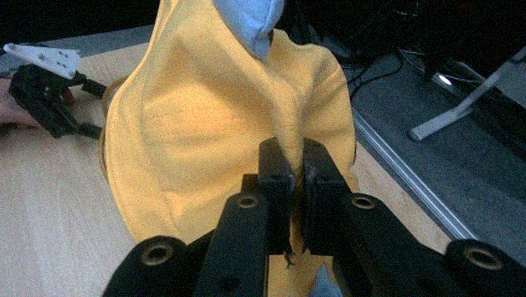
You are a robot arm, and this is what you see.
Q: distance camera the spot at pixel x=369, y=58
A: roughly 168.4 centimetres
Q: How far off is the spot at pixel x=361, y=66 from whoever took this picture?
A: roughly 166.9 centimetres
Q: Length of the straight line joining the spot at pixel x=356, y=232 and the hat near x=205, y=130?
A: roughly 9.2 centimetres
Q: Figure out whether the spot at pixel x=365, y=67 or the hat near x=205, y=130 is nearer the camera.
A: the hat near x=205, y=130
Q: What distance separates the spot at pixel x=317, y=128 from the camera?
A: roughly 14.5 centimetres
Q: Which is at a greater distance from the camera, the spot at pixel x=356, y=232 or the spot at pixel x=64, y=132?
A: the spot at pixel x=64, y=132
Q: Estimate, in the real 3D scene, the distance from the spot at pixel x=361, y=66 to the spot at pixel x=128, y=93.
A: roughly 170.6 centimetres
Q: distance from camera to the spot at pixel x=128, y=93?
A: roughly 19.5 centimetres
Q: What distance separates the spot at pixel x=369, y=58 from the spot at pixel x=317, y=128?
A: roughly 176.1 centimetres
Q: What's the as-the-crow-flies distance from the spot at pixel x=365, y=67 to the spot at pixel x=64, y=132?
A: roughly 164.7 centimetres
